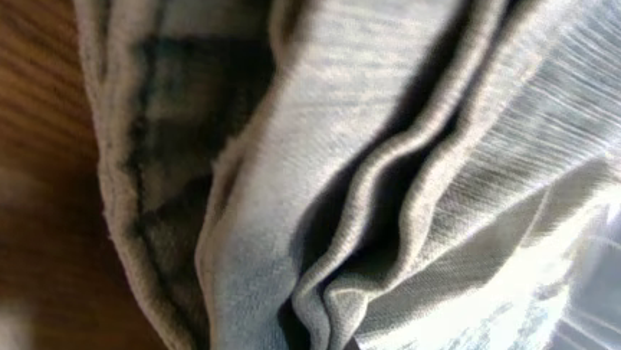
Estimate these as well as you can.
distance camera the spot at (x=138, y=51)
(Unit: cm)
Approx. 6.4 centimeters.
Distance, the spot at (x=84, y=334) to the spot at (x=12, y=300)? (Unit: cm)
Approx. 1.6 centimeters.
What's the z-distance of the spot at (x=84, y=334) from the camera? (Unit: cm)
Approx. 8.0 centimeters.
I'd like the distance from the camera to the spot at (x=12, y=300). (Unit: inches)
Approx. 2.7 inches.
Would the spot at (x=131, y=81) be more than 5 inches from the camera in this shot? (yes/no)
No.
